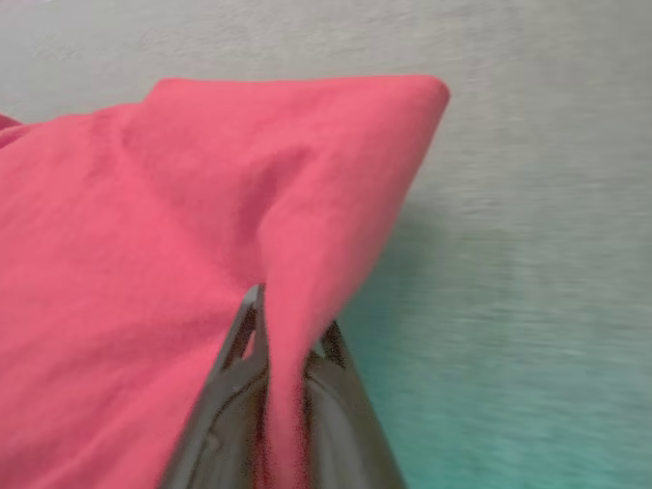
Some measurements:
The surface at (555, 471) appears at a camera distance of 4.0 in.
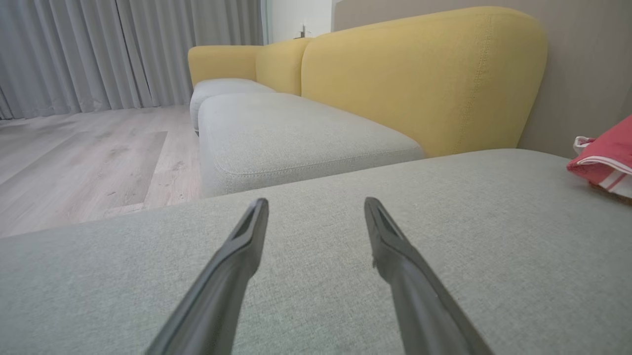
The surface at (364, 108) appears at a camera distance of 37.0 in.
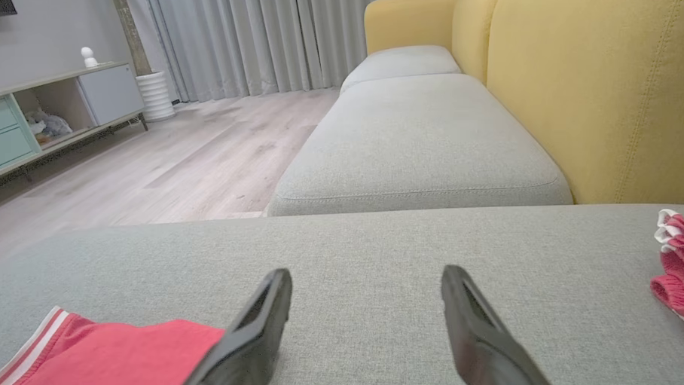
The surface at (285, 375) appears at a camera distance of 10.5 in.
